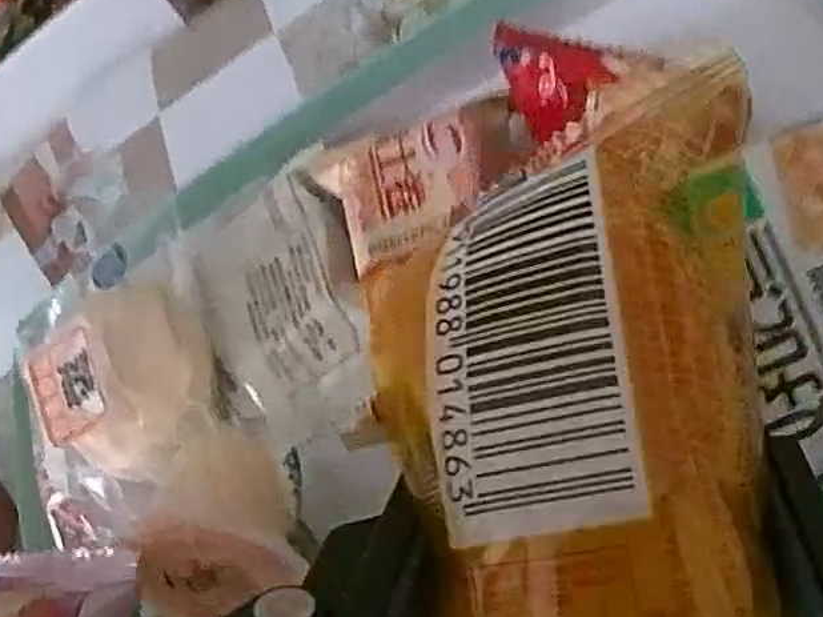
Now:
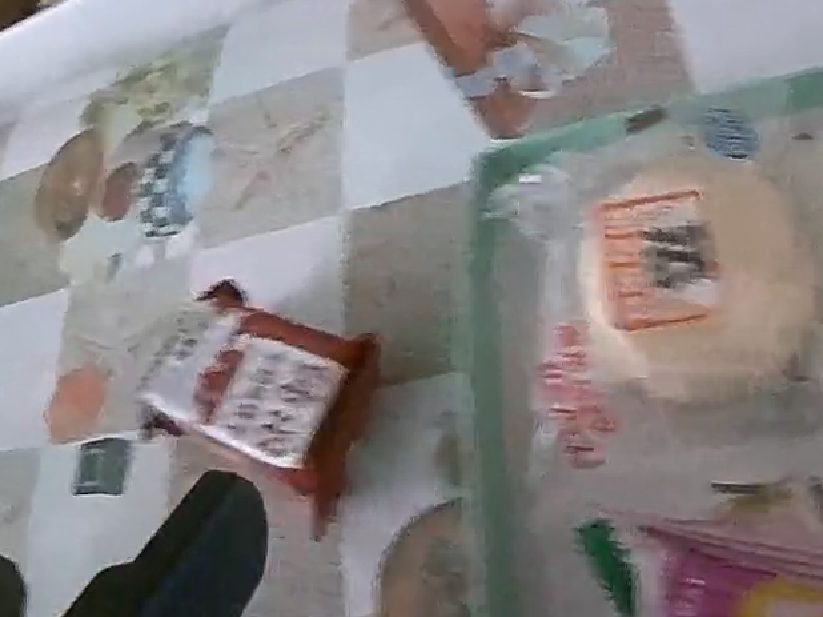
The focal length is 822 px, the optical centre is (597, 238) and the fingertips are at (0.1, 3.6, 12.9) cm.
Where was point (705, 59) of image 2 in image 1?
[184, 171]
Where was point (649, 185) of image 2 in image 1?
[59, 330]
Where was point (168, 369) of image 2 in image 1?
out of view
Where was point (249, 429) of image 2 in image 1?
out of view
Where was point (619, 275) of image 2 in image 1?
[47, 406]
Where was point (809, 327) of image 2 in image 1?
[210, 397]
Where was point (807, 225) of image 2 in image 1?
[207, 307]
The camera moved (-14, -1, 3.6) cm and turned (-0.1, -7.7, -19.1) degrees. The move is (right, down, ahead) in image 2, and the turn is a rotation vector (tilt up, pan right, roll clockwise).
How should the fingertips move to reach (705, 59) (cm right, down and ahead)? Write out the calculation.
Match in image 1: (184, 171)
Lens distortion: too large to triangulate
Depth by eye ≈ 27.4 cm
Right of the camera ≈ 3.7 cm
Down from the camera ≈ -6.1 cm
Offset = (right, down, depth) - fingertips = (3.7, -6.1, 27.4) - (0.1, 3.6, 12.9) = (3.6, -9.7, 14.5) cm
Between the fingers? no
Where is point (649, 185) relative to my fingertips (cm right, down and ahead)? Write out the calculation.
Match in image 1: (59, 330)
Lens distortion: too large to triangulate
Depth by eye ≈ 18.2 cm
Right of the camera = (x - centre x) * depth / focal length = (649 - 597) * 18.2 / 822 = 1.2 cm
Down from the camera = (y - centre y) * depth / focal length = (185 - 238) * 18.2 / 822 = -1.2 cm
Offset = (right, down, depth) - fingertips = (1.2, -1.2, 18.2) - (0.1, 3.6, 12.9) = (1.1, -4.8, 5.3) cm
Between the fingers? no
